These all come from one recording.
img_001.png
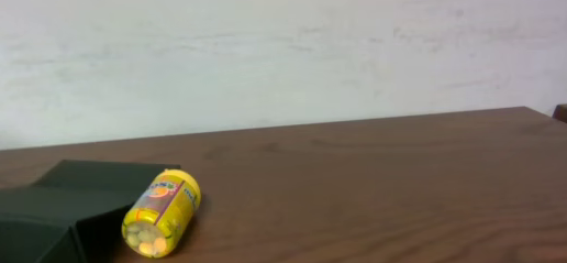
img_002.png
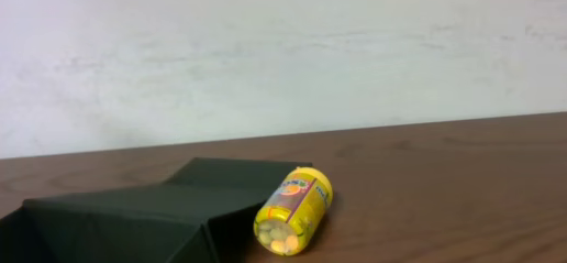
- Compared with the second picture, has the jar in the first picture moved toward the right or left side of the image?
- Left.
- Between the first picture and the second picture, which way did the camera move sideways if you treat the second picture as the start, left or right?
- Right.
